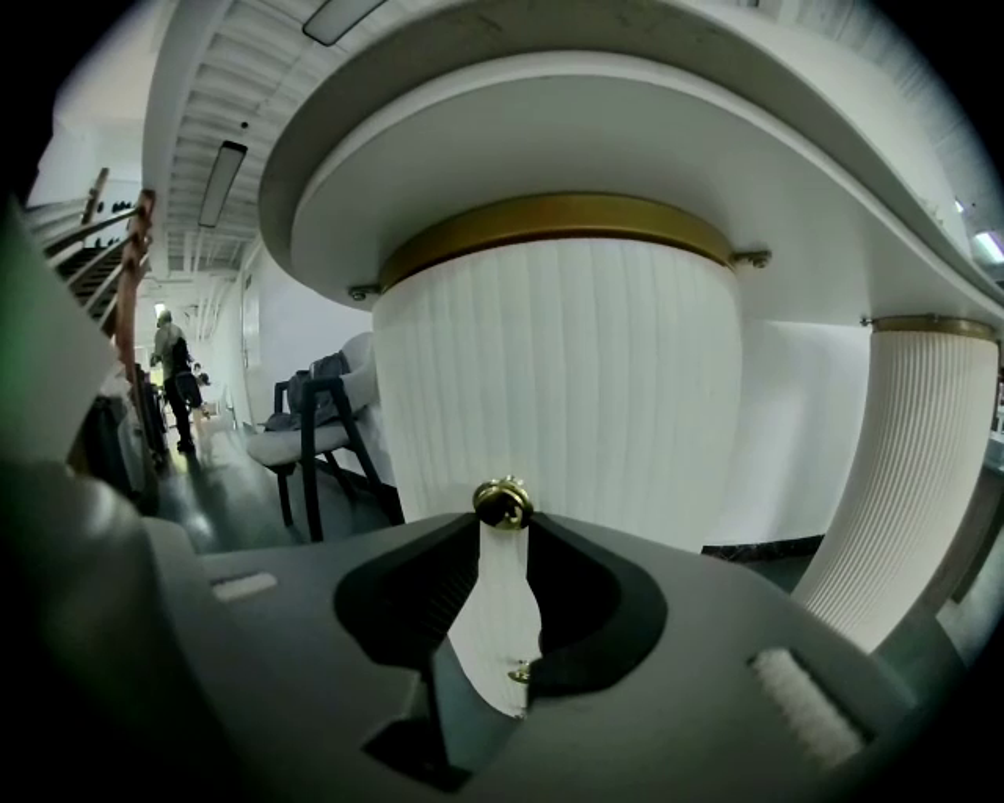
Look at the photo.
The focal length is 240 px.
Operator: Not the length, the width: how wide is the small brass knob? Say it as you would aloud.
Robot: three centimetres
